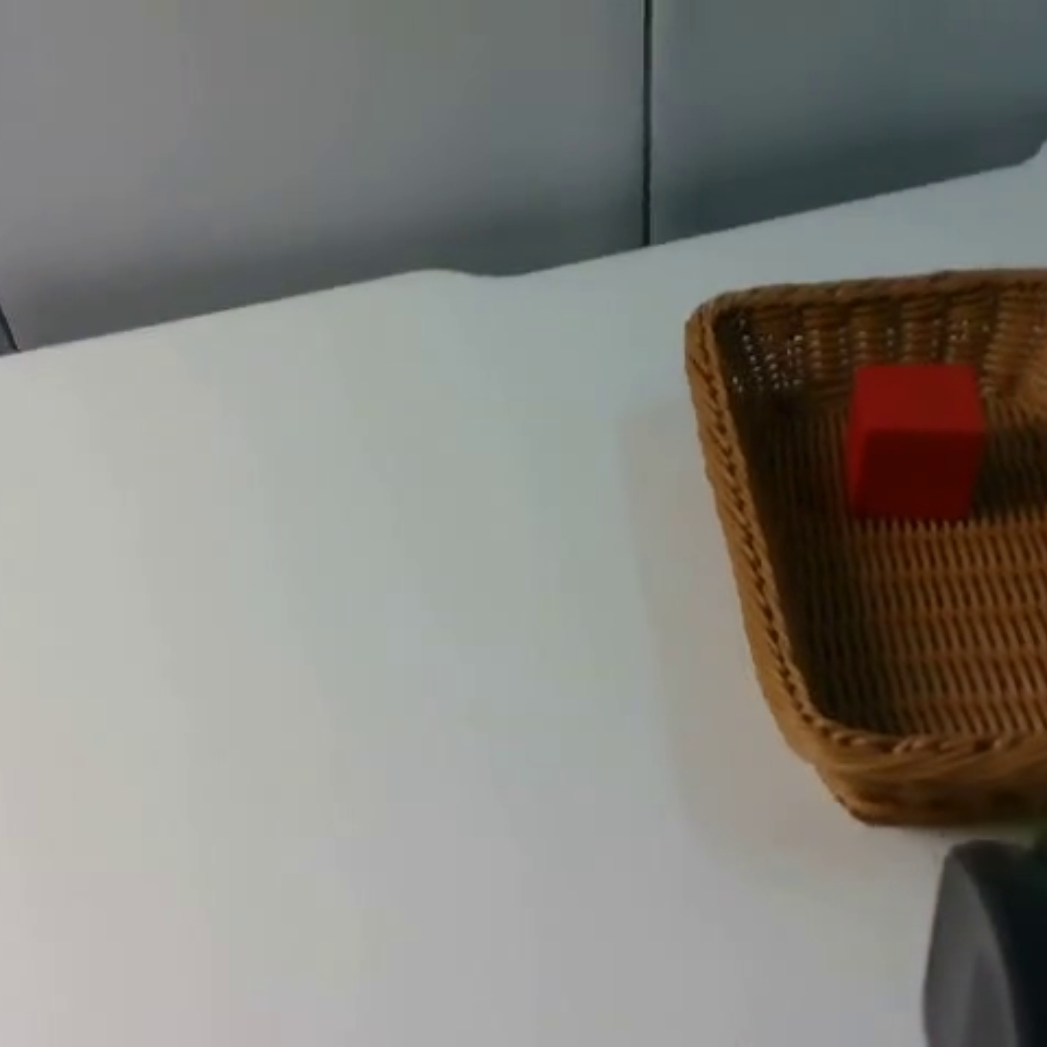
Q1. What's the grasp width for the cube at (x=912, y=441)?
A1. 5.8 cm

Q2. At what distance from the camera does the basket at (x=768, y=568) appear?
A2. 51.8 cm

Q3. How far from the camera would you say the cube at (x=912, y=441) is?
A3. 58.1 cm

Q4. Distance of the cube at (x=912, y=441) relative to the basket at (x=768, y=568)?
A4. 11.0 cm

